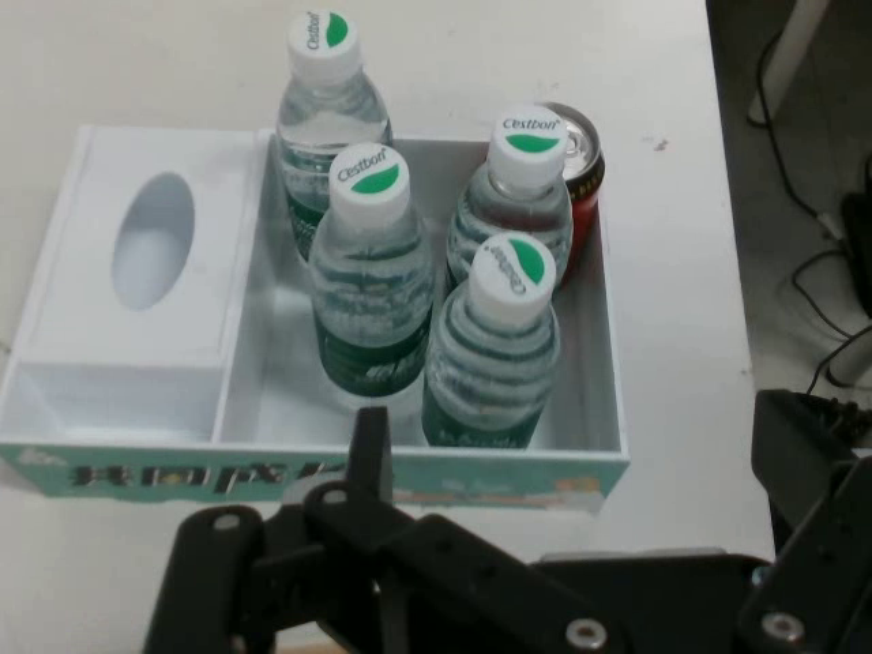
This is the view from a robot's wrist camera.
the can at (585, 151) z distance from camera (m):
0.43
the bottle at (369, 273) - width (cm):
6
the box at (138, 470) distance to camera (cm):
40
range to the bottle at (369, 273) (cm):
35
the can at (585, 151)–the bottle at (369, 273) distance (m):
0.15
